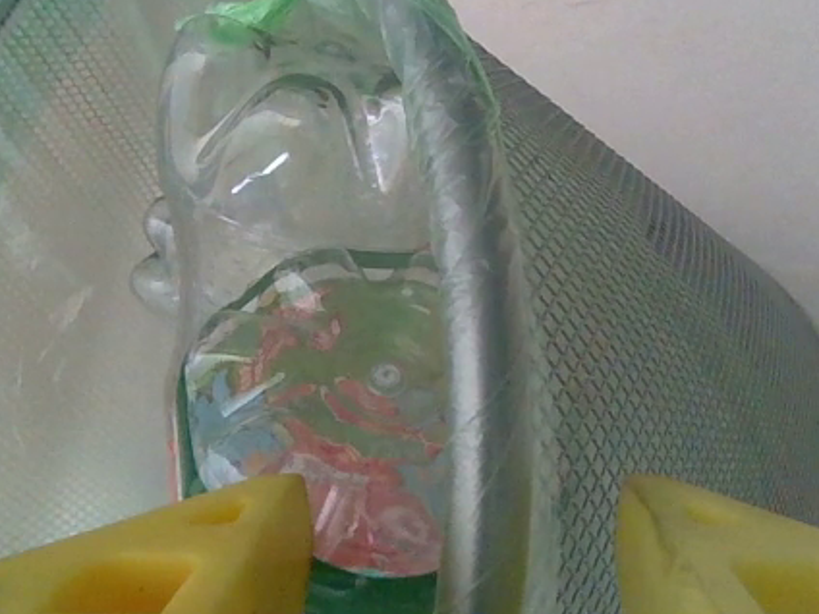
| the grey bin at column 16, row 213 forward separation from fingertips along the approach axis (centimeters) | 16 |
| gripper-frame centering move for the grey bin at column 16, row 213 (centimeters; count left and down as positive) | 15, 3 |
